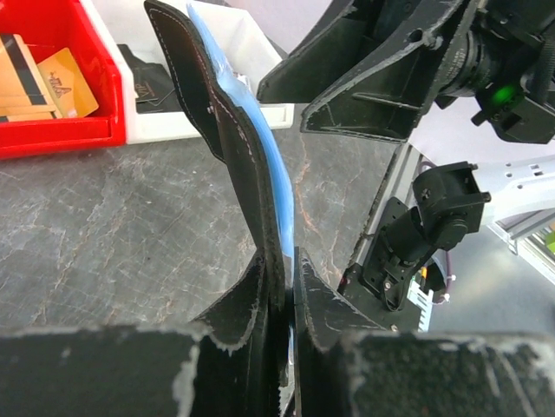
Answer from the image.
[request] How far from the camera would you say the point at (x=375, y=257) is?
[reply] It's 50 centimetres away.
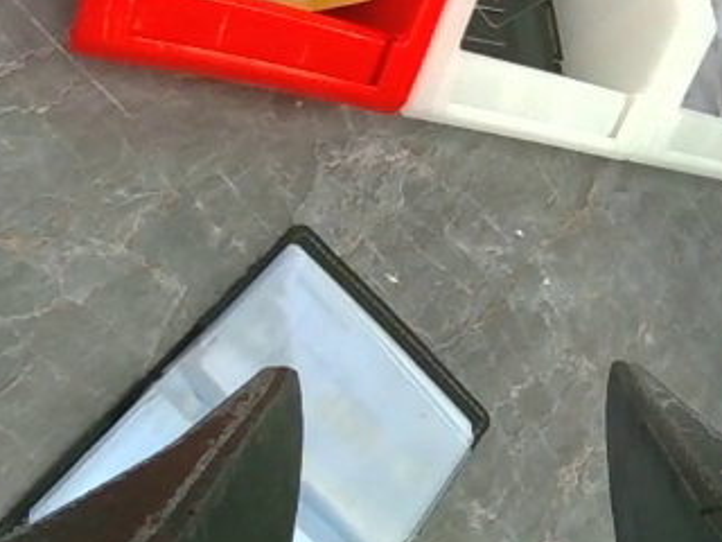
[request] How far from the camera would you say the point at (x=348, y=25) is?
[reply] It's 34 centimetres away.
